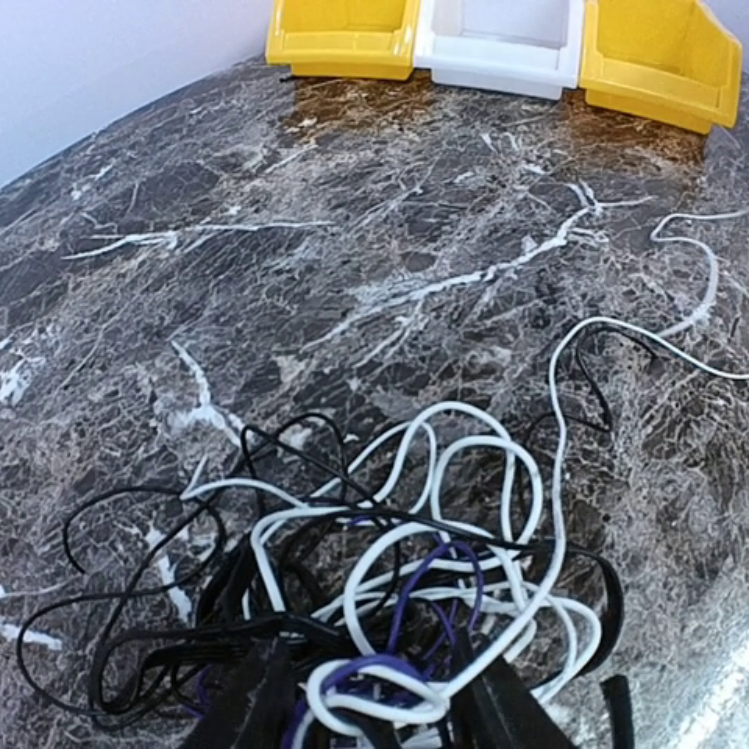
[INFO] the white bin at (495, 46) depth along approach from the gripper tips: 33 centimeters.
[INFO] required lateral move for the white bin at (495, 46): Right.
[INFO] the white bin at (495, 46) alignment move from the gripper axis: 9 centimeters right, 17 centimeters up.
